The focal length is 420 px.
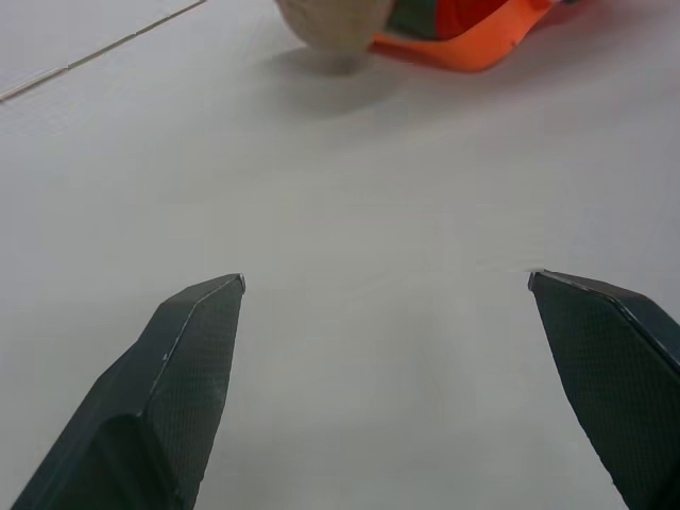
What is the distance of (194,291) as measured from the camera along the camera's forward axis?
84 millimetres

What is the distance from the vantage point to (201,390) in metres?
0.073

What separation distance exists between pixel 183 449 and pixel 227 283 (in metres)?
0.035

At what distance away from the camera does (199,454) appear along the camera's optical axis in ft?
0.234

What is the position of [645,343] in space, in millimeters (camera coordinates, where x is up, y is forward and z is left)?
(-14, 64, -47)

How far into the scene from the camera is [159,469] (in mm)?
60

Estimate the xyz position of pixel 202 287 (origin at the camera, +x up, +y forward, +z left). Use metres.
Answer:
(-0.006, 0.087, 0.029)

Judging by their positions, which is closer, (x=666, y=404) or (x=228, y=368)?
(x=666, y=404)

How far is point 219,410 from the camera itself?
8.1cm

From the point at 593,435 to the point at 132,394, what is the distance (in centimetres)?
8.0

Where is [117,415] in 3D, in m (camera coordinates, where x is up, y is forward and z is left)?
(-0.021, 0.056, 0.030)

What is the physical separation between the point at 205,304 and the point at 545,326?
2.96 inches

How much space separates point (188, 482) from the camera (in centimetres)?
6.7

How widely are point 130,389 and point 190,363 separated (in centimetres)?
1.2

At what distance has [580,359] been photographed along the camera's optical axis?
8.2 centimetres

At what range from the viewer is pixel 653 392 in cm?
6.3

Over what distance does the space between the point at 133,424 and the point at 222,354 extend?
0.096 ft

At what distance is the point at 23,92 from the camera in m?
0.236

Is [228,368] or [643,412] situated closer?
[643,412]
